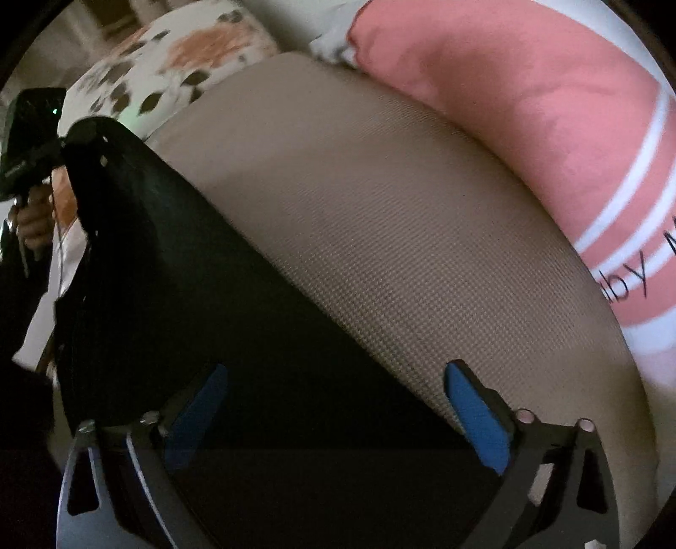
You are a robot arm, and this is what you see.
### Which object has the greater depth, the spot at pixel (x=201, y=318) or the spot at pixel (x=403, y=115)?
The spot at pixel (x=403, y=115)

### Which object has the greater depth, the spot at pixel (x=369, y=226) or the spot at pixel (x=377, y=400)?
The spot at pixel (x=369, y=226)

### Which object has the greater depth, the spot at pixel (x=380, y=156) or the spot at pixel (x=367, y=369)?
The spot at pixel (x=380, y=156)

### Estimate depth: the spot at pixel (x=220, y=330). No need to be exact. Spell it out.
Thirteen centimetres

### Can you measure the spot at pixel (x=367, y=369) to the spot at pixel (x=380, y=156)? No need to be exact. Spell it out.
Fourteen centimetres

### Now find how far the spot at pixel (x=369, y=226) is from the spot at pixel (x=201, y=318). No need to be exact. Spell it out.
Eleven centimetres

